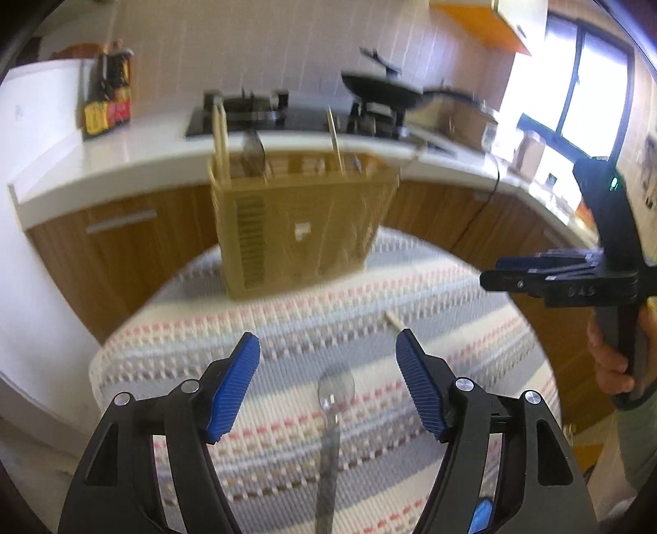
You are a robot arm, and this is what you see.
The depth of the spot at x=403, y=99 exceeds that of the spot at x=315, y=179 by 37.7 cm.
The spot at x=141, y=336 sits 21.1 cm from the camera.
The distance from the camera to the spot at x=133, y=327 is 21.6 cm.
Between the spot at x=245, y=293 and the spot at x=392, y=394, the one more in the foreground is the spot at x=392, y=394.
